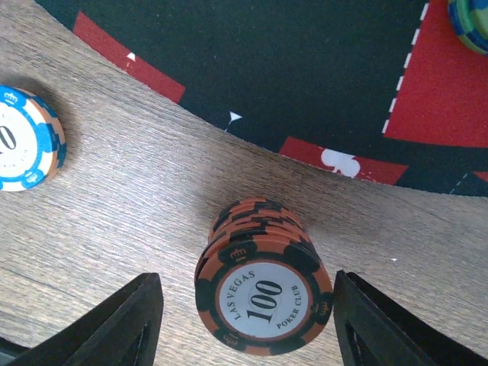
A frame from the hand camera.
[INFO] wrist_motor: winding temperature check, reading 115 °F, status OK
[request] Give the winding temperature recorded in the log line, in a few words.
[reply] 115 °F
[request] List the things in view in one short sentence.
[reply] There is a stack of orange and black poker chips, a blue and white chip, part of another chip, a dark mat with red patches, and two black gripper fingers on a wooden surface.
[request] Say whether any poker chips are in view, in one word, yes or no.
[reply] Yes
[request] How far ahead of the fingertips, along the gripper's axis, is the blue-and-white chip at (27,141)?
[reply] 3.2 cm more.
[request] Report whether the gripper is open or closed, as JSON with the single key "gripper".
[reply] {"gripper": "open"}
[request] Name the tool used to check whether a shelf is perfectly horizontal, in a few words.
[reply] A spirit level
[request] In the wrist camera image, what side-to-side and up-down translation aligns the tool tip with the blue-and-white chip at (27,141)?
[reply] It needs 8.2 cm left and 3.9 cm up.
